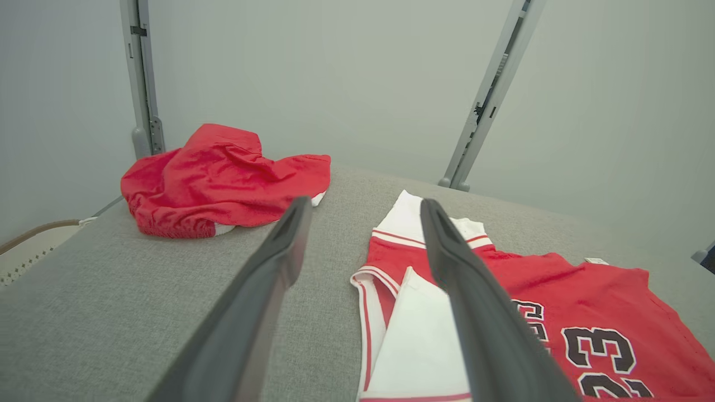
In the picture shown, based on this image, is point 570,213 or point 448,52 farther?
point 570,213

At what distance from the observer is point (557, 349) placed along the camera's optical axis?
0.26 meters

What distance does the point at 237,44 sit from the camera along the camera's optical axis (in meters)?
0.77

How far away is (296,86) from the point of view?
2.683 feet

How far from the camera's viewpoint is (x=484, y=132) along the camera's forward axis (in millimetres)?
865

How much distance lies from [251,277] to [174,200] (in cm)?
28.4

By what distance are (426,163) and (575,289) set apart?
2.091 feet

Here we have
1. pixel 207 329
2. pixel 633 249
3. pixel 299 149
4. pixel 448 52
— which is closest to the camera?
pixel 207 329

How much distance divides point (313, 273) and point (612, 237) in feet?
1.97

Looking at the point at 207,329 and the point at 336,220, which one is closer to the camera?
the point at 207,329

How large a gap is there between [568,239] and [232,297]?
566 millimetres

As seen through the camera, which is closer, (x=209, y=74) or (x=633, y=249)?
(x=633, y=249)

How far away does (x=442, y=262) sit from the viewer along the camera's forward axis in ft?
0.27

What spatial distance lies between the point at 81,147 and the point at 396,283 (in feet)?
2.51

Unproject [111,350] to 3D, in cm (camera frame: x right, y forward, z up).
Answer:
(-18.6, 19.4, -12.0)

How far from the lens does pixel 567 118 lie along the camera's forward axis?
0.81m

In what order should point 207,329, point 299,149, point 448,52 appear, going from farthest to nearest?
point 299,149 → point 448,52 → point 207,329

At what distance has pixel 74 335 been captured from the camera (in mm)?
196

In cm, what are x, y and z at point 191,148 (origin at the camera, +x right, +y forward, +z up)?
(-20.6, 33.5, 5.5)

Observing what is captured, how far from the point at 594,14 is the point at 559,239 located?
26.19 inches

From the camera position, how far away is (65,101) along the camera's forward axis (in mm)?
536

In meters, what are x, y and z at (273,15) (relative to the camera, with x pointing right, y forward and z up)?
(-0.229, 0.729, 0.483)

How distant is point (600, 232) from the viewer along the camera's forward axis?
0.53 meters
